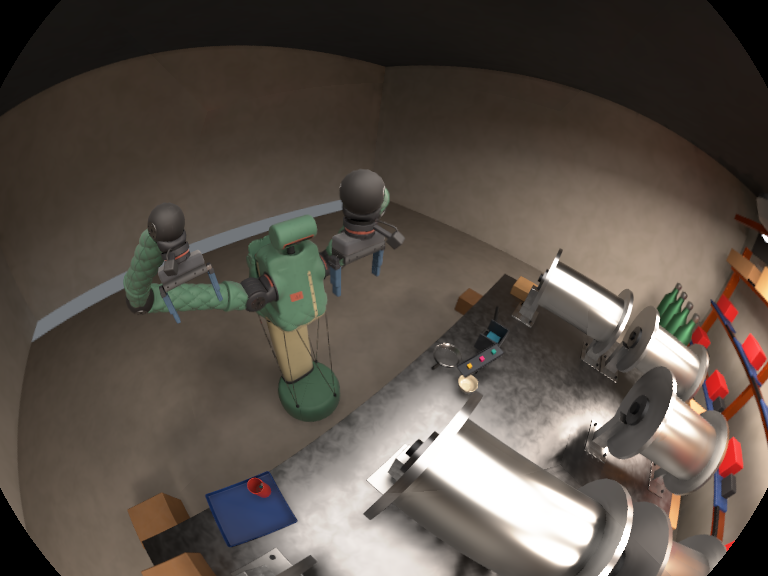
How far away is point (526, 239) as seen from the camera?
450.2 cm

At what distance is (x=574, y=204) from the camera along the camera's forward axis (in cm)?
356.8

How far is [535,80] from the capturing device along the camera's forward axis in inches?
118.22

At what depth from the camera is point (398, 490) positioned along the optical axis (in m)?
0.480

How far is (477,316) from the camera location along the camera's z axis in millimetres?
1898

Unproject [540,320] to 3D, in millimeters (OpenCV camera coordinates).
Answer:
(1331, 276, 1935)

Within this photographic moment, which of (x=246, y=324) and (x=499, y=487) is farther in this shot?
(x=246, y=324)

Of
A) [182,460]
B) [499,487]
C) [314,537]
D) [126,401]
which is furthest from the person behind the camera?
[126,401]

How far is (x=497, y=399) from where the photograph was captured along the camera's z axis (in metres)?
1.317

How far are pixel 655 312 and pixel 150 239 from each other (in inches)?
99.60

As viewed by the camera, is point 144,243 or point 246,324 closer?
point 144,243

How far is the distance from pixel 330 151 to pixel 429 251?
3.245 metres

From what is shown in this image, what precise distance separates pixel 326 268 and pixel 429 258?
3175mm

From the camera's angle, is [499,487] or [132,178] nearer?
[499,487]

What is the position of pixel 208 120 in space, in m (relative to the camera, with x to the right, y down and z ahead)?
(-2.934, -2.800, 3.027)

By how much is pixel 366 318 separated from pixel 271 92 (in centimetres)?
439.1

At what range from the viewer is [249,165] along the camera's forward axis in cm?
408.4

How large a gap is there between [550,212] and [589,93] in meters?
2.387

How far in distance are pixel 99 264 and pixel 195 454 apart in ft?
12.904

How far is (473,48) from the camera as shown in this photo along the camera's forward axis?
256.6 centimetres

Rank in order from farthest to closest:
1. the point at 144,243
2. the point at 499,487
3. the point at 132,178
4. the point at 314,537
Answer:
the point at 132,178 > the point at 314,537 > the point at 499,487 > the point at 144,243

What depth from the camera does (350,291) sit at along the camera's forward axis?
335.0 centimetres

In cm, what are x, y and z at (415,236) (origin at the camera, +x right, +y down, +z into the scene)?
(60.6, -99.0, 492.8)
